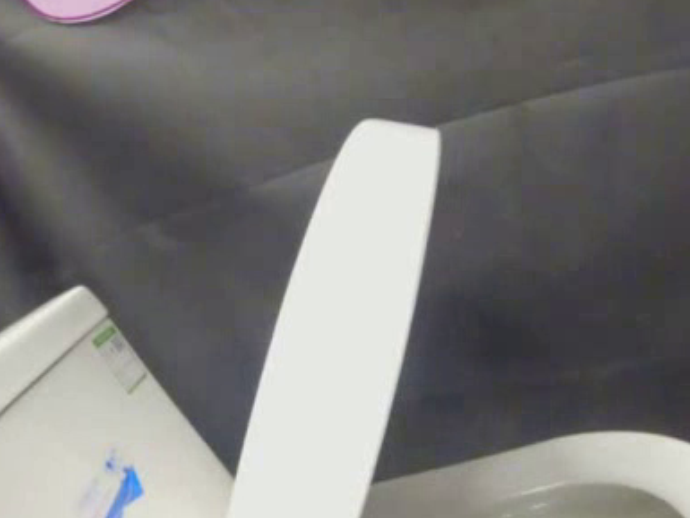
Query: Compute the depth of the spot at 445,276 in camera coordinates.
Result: 71 cm.
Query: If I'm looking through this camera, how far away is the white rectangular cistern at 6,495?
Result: 31 cm.
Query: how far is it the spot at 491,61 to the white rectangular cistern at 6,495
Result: 66 cm.
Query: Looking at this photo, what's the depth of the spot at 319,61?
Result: 66 cm.
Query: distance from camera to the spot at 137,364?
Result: 54 cm.
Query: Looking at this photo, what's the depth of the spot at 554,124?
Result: 63 cm.
